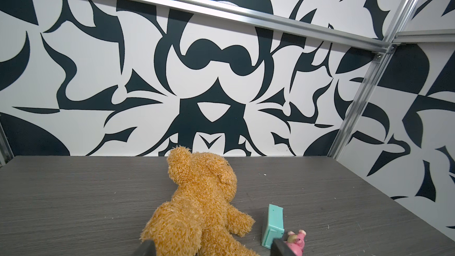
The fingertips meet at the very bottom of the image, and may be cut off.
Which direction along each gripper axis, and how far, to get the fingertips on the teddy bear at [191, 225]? 2.0 cm to the left / 7.5 cm down / 8.1 cm forward
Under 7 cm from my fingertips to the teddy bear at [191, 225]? no
